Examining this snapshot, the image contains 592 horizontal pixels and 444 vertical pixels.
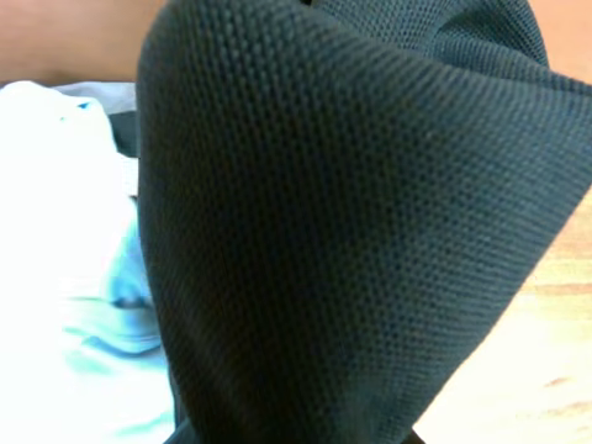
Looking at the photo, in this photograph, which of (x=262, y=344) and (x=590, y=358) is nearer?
(x=262, y=344)

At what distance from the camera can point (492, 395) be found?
385mm

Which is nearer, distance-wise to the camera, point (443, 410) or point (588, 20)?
point (588, 20)

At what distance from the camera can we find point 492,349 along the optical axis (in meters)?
0.400

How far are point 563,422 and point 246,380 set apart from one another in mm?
457

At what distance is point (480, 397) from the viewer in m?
0.383

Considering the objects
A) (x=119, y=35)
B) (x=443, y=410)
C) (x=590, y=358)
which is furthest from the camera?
(x=590, y=358)

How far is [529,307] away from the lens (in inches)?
16.56

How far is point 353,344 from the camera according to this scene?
0.062 meters

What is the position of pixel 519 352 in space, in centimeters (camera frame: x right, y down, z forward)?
(22.9, 13.3, 40.4)

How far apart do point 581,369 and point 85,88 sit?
0.534 m

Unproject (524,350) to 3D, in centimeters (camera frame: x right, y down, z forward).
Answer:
(23.5, 13.2, 40.5)

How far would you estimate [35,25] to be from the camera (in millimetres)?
256

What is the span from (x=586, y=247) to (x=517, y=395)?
197 mm

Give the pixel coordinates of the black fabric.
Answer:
[349,234]

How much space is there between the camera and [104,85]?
30.7cm

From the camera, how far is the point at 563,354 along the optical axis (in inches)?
16.18

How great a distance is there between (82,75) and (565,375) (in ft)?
1.725
